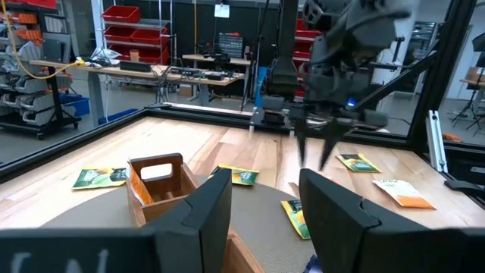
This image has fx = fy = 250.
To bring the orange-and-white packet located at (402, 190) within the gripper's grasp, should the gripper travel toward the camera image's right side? yes
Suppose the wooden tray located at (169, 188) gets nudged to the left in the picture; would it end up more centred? no
